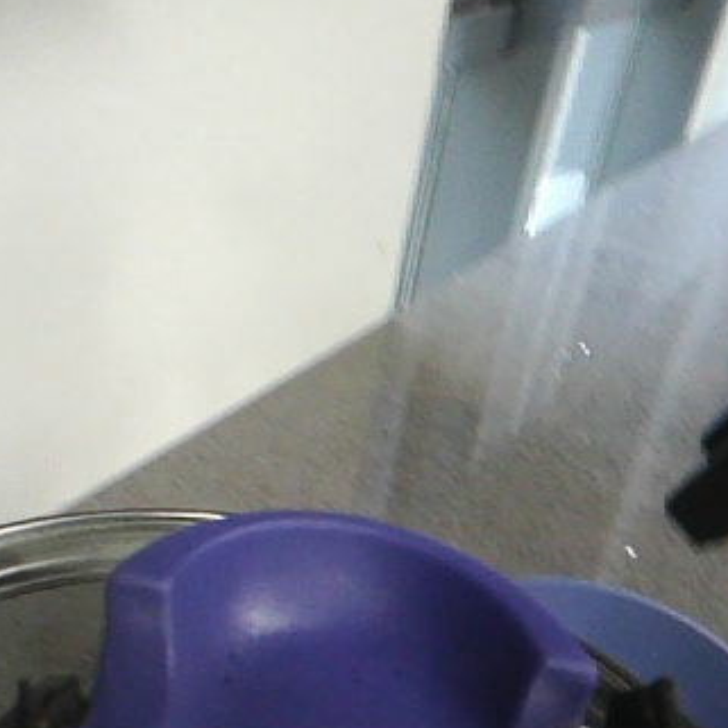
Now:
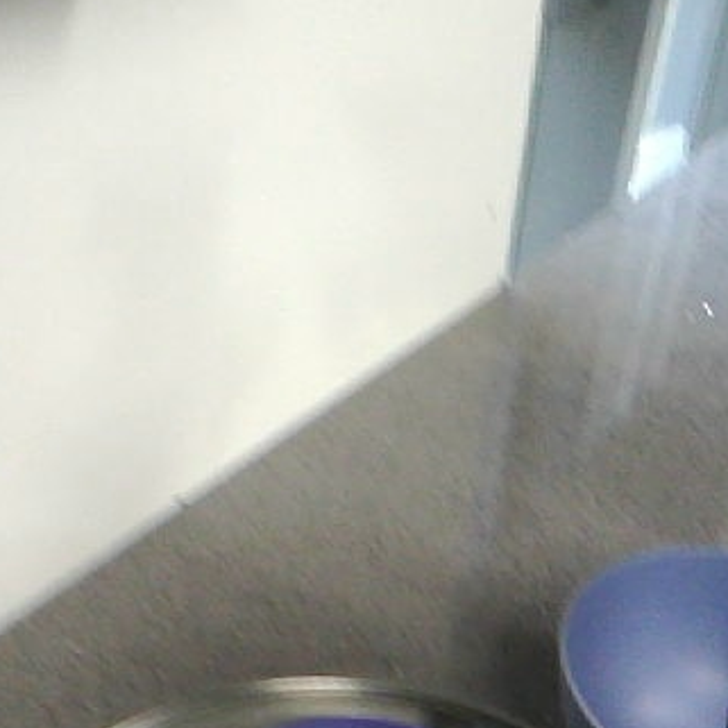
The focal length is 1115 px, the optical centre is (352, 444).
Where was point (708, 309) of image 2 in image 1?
[586, 349]
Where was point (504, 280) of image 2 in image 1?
[392, 311]
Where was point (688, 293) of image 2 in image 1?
[569, 334]
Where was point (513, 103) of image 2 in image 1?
[402, 142]
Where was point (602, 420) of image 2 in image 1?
[476, 451]
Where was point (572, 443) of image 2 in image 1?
[446, 472]
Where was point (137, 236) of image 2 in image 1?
[8, 252]
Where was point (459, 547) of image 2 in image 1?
hidden
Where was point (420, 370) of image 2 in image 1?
[303, 397]
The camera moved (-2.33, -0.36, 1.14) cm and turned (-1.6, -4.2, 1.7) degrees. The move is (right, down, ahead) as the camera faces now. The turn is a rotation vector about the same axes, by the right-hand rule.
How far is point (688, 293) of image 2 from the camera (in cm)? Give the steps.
In image 1: (569, 334)
Lens distortion: small
Without the rotation = (569, 334) rotated by (1.6, 4.2, -1.7) degrees = (652, 293)
Shift in x = 652 - 688 = -36 px
Pixels from centre = 652 - 352 = 300 px
Depth = (focal length * move right - pixels from centre * move ahead) / shift = (1115 * (-2.33) - 300 * 1.14) / (-36) = (-2597.95 - 342) / (-36) = -2939.95 / (-36) = 81.7 cm
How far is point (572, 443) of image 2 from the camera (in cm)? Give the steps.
In image 1: (446, 472)
Lens distortion: small
Without the rotation = (446, 472) rotated by (1.6, 4.2, -1.7) degrees = (529, 437)
Shift in x = 529 - 572 = -43 px
Pixels from centre = 529 - 352 = 177 px
Depth = (focal length * move right - pixels from centre * move ahead) / shift = (1115 * (-2.33) - 177 * 1.14) / (-43) = (-2597.95 - 201.78) / (-43) = -2799.73 / (-43) = 65.1 cm
